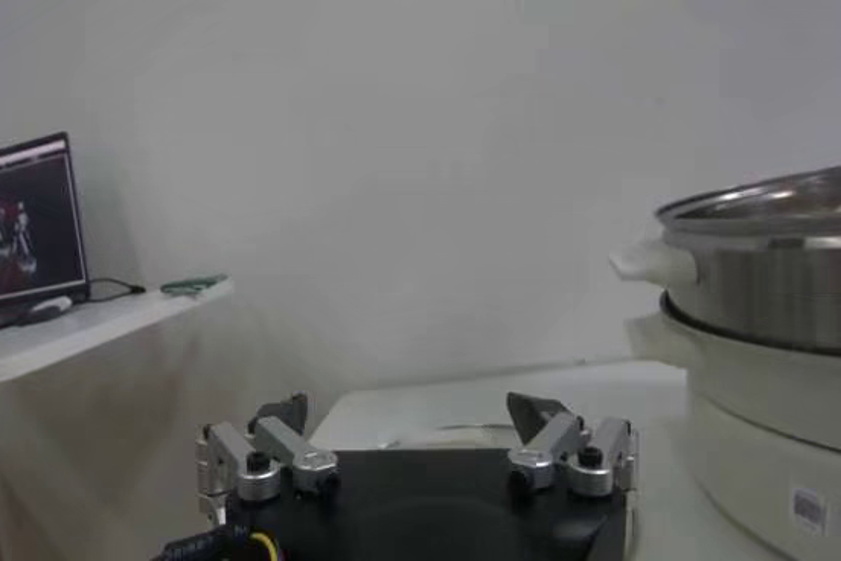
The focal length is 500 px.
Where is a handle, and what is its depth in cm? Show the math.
Position in the image: (657, 264)
Edge pixels: (611, 254), (697, 269)
Size in the image = √((697 - 611)² + (269 - 254)²) = 87 px
Actual size ≈ 6.2 cm
Depth = focal length · actual size / size in the image = 500 · 6.2 / 87 = 35.6 cm
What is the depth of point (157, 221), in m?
0.790
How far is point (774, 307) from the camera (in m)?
0.276
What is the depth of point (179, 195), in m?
0.772
